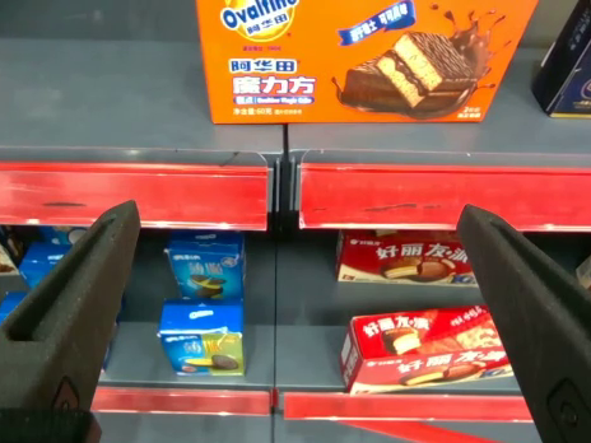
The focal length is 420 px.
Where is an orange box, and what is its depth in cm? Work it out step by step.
Pixel: (315, 61)
Edge pixels: (204, 61), (508, 61)
Span in pixels = 508 - 204 = 304 px
Physical span ≈ 17.0 cm
Distance = focal length × physical span / span in pixels = 420 × 17.0 / 304 = 23.5 cm
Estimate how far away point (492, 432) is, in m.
0.614
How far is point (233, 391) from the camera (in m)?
0.529
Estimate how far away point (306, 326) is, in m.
0.578
